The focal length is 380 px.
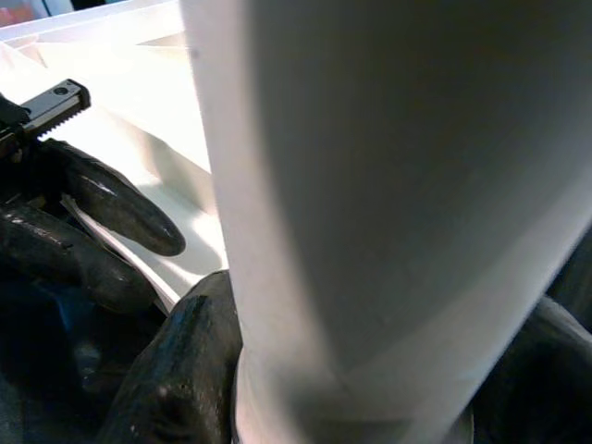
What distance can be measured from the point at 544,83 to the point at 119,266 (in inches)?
5.64

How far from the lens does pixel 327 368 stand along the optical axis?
54mm

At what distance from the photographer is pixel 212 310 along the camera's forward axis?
2.63 inches

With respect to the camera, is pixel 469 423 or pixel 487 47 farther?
pixel 469 423

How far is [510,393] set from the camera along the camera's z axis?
2.36 inches

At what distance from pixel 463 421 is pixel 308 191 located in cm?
4.9

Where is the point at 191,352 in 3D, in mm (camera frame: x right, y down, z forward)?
(-17, 22, 61)

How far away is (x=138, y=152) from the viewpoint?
0.720ft

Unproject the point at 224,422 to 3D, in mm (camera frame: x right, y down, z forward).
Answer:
(-12, 34, 61)

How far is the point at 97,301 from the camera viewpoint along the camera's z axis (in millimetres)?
141

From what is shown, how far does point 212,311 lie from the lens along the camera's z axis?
0.218 ft

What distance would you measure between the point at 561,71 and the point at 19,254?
17.0 centimetres

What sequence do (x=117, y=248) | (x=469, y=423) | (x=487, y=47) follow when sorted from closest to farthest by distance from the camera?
(x=487, y=47), (x=469, y=423), (x=117, y=248)

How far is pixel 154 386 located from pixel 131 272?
98 millimetres

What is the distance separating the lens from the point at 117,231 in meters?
0.17

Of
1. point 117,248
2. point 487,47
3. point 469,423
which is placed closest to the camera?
point 487,47

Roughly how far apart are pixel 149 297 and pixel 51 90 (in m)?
0.10

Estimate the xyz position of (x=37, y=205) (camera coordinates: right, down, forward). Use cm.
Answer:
(-12.0, -0.6, 17.2)

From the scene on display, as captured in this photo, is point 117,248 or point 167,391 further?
point 117,248

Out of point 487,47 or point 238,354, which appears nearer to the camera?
point 487,47

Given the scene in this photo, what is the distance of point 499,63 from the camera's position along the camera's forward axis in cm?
4.0

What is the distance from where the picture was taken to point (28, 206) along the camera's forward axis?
0.481ft
